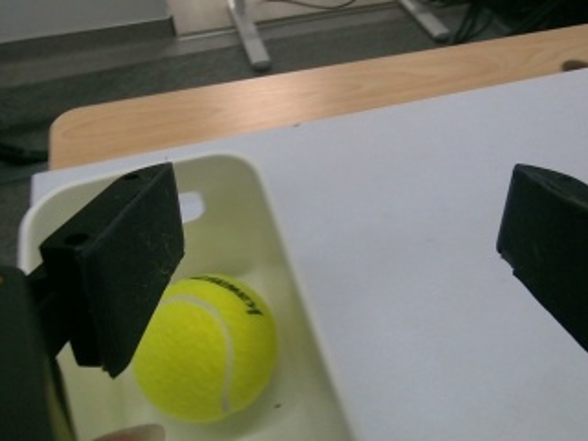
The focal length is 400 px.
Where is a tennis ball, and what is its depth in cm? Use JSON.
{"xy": [203, 362], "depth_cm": 16.4}
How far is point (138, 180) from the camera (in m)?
0.089
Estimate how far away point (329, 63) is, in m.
1.616
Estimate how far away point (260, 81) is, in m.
0.410
